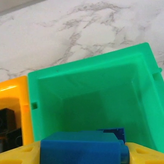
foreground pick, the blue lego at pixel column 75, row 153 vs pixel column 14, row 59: The blue lego at pixel column 75, row 153.
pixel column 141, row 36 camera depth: 24cm.
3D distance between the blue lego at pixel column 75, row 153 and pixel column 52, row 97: 12cm.
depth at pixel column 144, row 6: 26cm.
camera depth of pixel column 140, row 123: 20cm.
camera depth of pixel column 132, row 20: 26cm.
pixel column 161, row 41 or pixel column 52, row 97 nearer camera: Pixel column 52, row 97.
